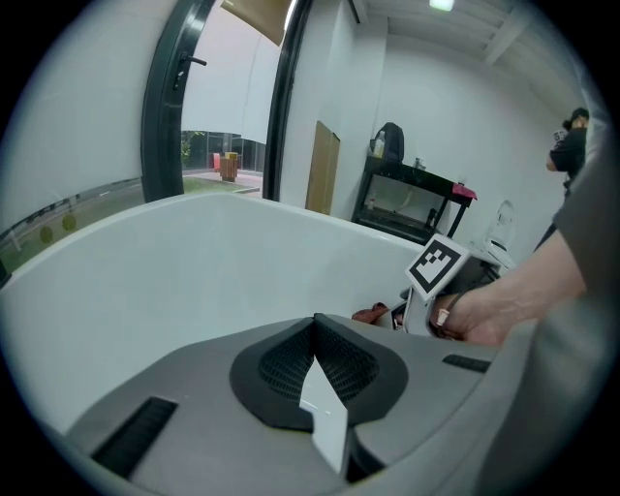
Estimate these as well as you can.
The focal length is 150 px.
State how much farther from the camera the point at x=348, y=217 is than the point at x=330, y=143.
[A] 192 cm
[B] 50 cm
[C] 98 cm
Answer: [B] 50 cm
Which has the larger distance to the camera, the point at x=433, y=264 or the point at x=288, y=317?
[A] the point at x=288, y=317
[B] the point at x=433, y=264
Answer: [A] the point at x=288, y=317
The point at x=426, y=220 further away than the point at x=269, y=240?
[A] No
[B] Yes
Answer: [B] Yes
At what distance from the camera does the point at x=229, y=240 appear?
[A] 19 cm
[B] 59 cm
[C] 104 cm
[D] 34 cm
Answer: [D] 34 cm
